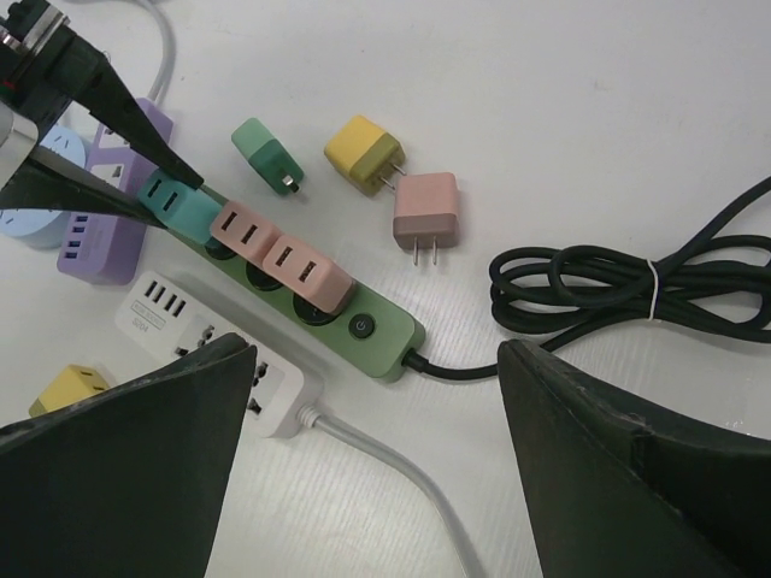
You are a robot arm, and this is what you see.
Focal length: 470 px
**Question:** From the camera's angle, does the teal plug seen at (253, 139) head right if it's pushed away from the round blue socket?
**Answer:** Yes

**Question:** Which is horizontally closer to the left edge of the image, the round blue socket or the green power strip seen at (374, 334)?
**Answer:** The round blue socket

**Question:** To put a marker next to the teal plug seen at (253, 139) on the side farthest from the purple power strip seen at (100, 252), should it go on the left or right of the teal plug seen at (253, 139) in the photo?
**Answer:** Right

